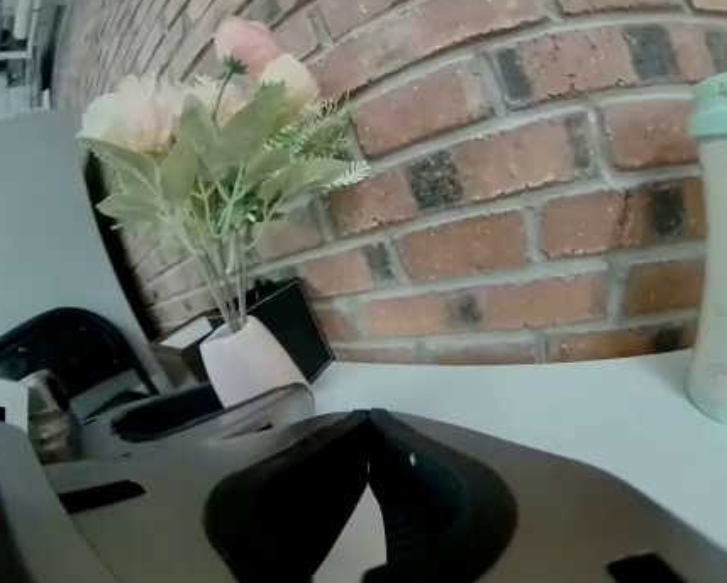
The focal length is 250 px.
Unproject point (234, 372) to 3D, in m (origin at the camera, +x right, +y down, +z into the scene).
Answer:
(-0.075, 0.047, 0.136)

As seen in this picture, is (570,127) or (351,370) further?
(351,370)

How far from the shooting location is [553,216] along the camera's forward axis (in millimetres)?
160

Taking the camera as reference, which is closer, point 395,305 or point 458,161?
point 458,161

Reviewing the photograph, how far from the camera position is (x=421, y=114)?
6.72 inches

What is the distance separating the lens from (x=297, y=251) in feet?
0.930

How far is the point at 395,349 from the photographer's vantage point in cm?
27.8

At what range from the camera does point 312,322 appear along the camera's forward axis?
0.995ft

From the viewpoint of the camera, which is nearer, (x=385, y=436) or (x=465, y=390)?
(x=385, y=436)

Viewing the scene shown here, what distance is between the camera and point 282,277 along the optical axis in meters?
0.312

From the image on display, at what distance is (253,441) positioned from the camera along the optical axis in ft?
0.264

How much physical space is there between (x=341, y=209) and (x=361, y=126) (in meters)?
0.077

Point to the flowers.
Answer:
(214, 138)

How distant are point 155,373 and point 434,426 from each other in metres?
0.728

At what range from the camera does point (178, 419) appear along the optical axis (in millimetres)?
136

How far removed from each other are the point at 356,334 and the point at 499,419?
0.174m

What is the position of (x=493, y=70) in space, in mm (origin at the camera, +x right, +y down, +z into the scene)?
(92, -155, 134)

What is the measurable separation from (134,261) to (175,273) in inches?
10.88
